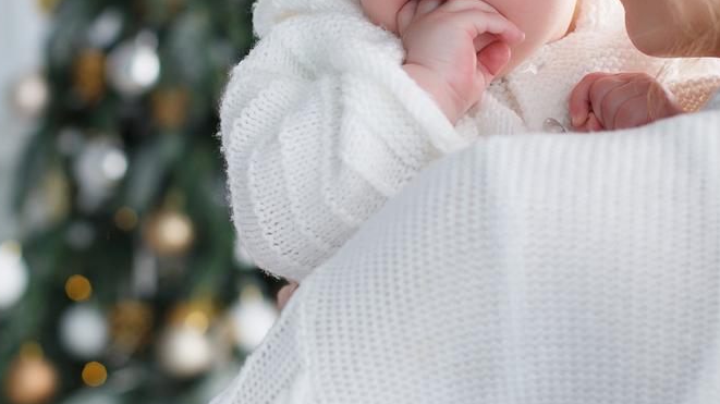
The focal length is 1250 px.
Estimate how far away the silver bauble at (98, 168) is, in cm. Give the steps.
Opposite edges: (97, 137), (96, 207)
True size ≈ 14.0 cm
Size in pixels = sqrt((97 - 96)^2 + (207 - 137)^2) = 70 px
Depth = focal length * true size / size in pixels = 1250 * 14.0 / 70 = 250.0 cm
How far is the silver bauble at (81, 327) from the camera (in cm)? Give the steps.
Opposite edges: (83, 302), (83, 359)
True size ≈ 11.2 cm
Size in pixels = 359 - 302 = 57 px
Depth = focal length * true size / size in pixels = 1250 * 11.2 / 57 = 245.6 cm
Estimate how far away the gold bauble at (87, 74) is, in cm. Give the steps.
Opposite edges: (88, 49), (88, 104)
True size ≈ 11.0 cm
Size in pixels = 104 - 49 = 55 px
Depth = focal length * true size / size in pixels = 1250 * 11.0 / 55 = 250.0 cm
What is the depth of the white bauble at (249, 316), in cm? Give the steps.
Opposite edges: (271, 300), (238, 349)
True size ≈ 11.2 cm
Size in pixels = sqrt((271 - 238)^2 + (349 - 300)^2) = 59 px
Depth = focal length * true size / size in pixels = 1250 * 11.2 / 59 = 237.3 cm
